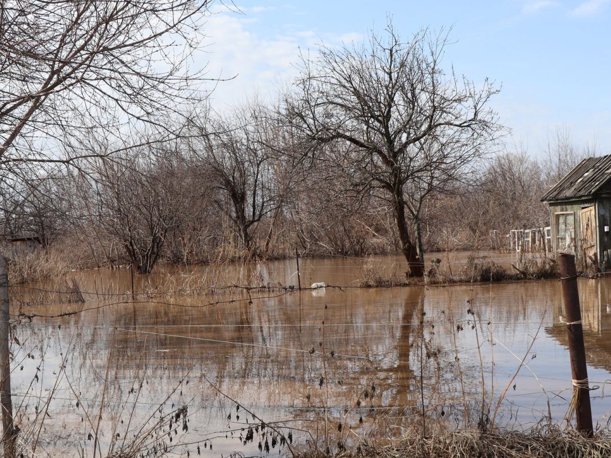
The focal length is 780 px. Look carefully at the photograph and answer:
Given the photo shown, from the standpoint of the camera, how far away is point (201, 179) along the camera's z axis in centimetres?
3352

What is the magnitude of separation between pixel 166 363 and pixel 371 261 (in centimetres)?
1657

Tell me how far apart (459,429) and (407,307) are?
1111 cm

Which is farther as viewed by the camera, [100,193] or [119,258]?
[119,258]

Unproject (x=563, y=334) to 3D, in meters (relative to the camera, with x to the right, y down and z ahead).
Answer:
(4.08, 1.70, 12.96)

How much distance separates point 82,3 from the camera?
6983 mm

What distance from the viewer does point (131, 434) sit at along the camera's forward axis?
6.71 meters

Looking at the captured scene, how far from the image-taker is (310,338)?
1268 cm

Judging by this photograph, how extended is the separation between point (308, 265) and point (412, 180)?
932cm

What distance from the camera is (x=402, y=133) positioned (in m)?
23.4

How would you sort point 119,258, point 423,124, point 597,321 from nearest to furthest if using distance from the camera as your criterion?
point 597,321 < point 423,124 < point 119,258

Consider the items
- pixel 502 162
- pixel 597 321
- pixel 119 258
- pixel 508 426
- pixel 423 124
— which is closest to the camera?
pixel 508 426

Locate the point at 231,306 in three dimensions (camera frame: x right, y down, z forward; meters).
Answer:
(-1.70, 1.78, 17.82)

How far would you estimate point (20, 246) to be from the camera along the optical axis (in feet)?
82.7

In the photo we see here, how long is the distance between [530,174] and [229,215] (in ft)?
127

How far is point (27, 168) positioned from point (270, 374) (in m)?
3.85

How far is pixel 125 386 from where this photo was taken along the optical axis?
9.06 meters

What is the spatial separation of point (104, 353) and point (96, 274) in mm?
20002

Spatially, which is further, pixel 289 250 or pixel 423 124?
pixel 289 250

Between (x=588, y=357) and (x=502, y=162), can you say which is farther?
(x=502, y=162)

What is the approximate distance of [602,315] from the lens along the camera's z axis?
15357mm

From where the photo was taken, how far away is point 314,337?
41.9 feet

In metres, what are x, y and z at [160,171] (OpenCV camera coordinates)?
(-5.73, -2.26, 30.75)
